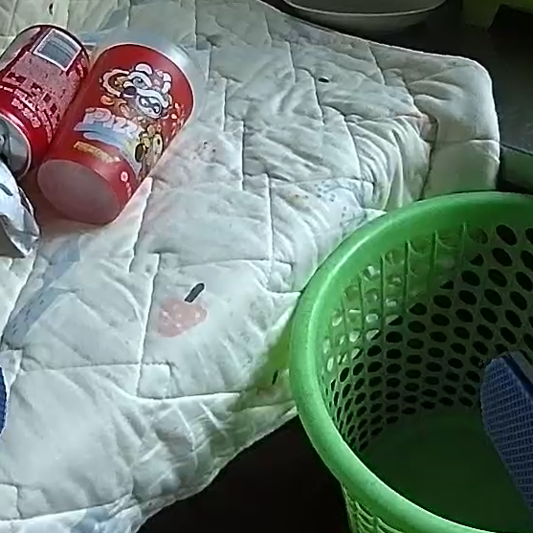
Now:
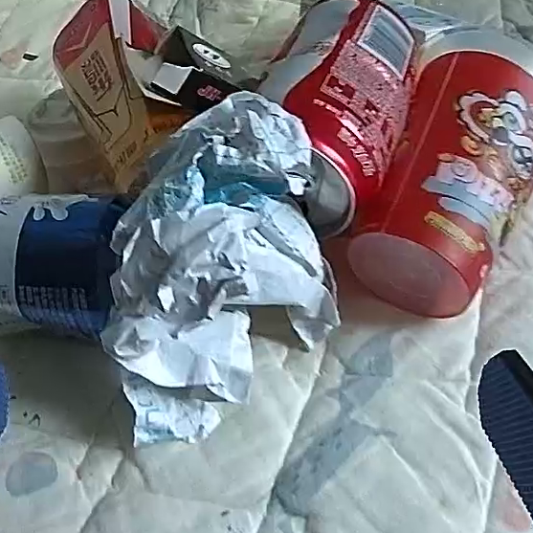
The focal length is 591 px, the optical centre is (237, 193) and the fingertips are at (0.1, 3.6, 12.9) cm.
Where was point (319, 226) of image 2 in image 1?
[15, 170]
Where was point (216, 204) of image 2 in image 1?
out of view
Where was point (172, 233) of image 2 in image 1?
out of view
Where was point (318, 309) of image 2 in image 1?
[22, 223]
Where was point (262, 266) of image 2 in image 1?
out of view
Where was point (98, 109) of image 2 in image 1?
out of view
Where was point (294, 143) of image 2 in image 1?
out of view
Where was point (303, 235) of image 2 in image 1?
[1, 171]
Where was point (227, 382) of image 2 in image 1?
out of view
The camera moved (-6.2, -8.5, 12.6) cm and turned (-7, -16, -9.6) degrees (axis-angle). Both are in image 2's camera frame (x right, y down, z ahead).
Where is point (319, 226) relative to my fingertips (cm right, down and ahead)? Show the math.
Same point in image 1: (15, 170)
Lens distortion: large, but it mostly cancels out here
With the camera's turn undone = (15, 170) rotated by (7, 16, 9.6) degrees = (200, 79)
Shift in y = 79 - 226 = -147 px
Pixels from centre = 79 - 193 = -114 px
Depth = (focal length · move down - pixels from centre · move ahead) / shift = (591 · (-8.5) - (-114) · 12.6) / (-147) = (-5023.5 - (-1436.4)) / (-147) = -3587.1 / (-147) = 24.4 cm
Right of the camera = (x - centre x) · depth / focal length = (319 - 237) · 24.4 / 591 = 3.4 cm
Down from the camera = (y - centre y) · depth / focal length = (226 - 193) · 24.4 / 591 = 1.4 cm
Offset = (right, down, depth) - fingertips = (3.4, 1.4, 24.4) - (0.1, 3.6, 12.9) = (3.3, -2.2, 11.5) cm
Between the fingers? no
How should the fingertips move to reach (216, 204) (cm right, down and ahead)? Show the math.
Same point in image 1: out of view, so can't triangulate
Depth by eye ≈ 17.3 cm
Right of the camera = (x - centre x) · depth / focal length = (216 - 237) · 17.3 / 591 = -0.6 cm
Down from the camera = (y - centre y) · depth / focal length = (204 - 193) · 17.3 / 591 = 0.3 cm
Offset = (right, down, depth) - fingertips = (-0.6, 0.3, 17.3) - (0.1, 3.6, 12.9) = (-0.7, -3.3, 4.4) cm
Between the fingers? no
